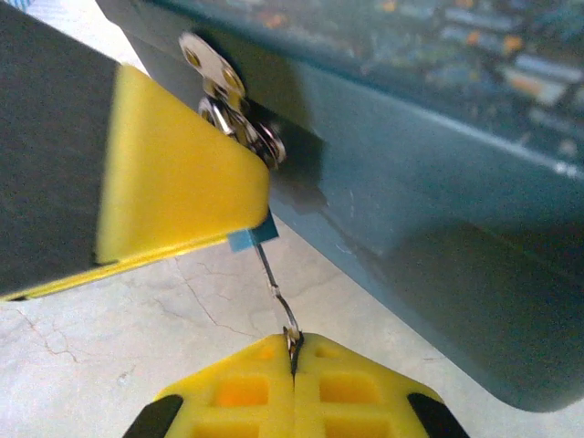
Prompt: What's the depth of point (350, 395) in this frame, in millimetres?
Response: 74

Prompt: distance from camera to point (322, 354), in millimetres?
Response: 80

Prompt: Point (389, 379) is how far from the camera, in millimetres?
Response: 69

